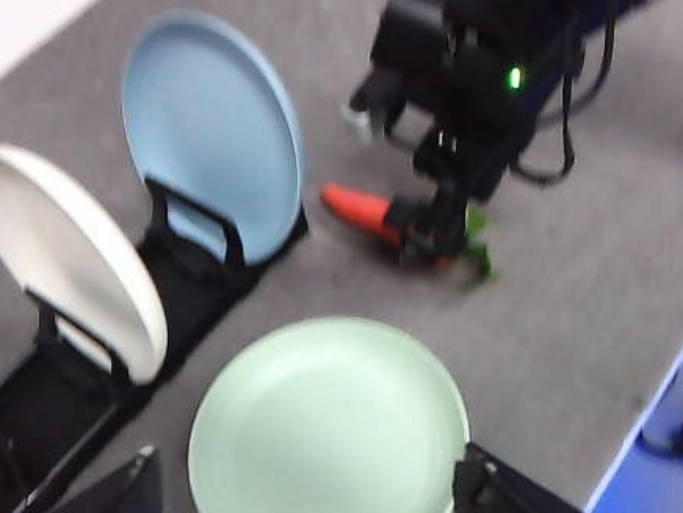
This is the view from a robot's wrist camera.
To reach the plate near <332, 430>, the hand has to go right.
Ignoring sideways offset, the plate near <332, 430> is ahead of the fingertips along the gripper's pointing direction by 34.8 cm.
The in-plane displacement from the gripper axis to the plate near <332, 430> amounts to 1.6 cm to the right and 18.4 cm down.
